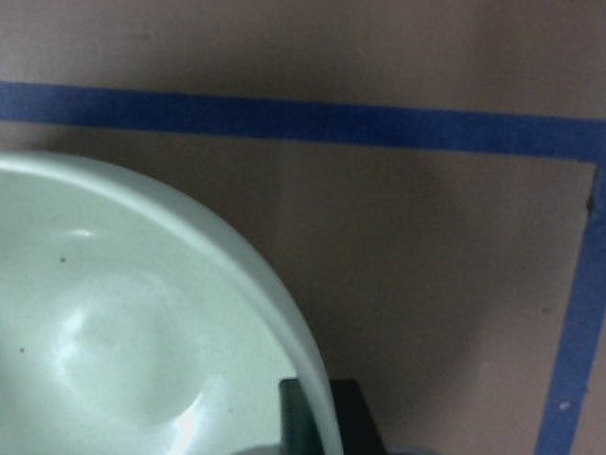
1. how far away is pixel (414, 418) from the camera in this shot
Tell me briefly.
The camera is 186 millimeters from pixel (414, 418).
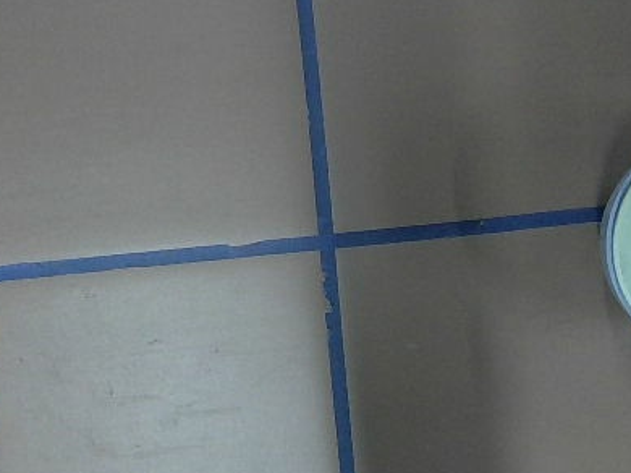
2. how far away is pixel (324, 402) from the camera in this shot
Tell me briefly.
The camera is 492 millimeters from pixel (324, 402).
